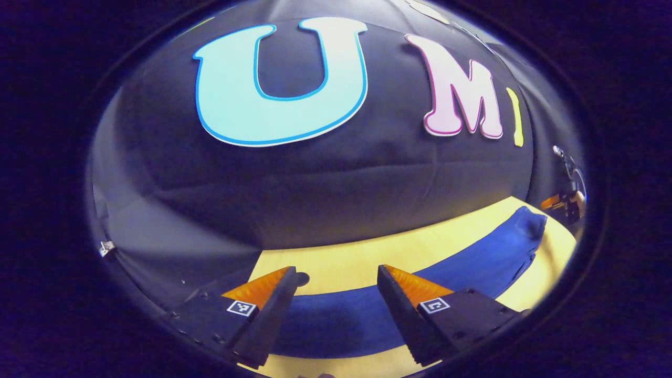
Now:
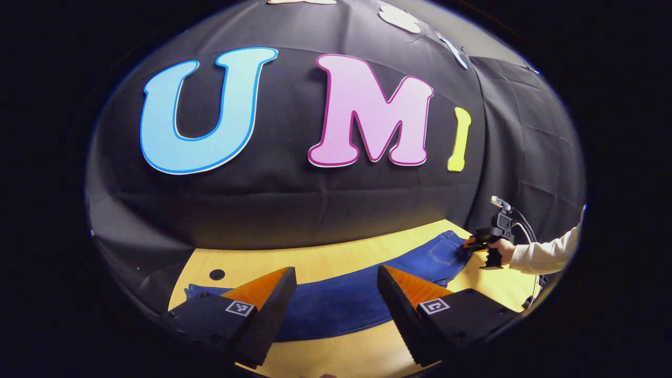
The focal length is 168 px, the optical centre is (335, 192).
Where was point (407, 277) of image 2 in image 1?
on the gripper
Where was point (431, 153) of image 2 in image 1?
[504, 127]
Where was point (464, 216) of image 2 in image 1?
[525, 192]
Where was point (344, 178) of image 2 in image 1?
[451, 148]
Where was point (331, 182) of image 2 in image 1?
[440, 153]
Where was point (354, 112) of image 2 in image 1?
[451, 85]
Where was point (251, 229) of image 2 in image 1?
[352, 213]
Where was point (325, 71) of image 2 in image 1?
[416, 47]
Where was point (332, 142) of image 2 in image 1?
[441, 110]
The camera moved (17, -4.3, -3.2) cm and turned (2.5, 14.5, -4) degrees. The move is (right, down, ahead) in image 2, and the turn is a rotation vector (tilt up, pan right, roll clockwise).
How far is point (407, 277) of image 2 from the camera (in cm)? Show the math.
In image 1: it moves with the camera, so can't triangulate
Estimated depth: about 11.1 cm
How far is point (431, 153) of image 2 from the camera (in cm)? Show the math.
In image 1: (504, 127)
Lens distortion: too large to triangulate
Estimated depth: about 47.9 cm
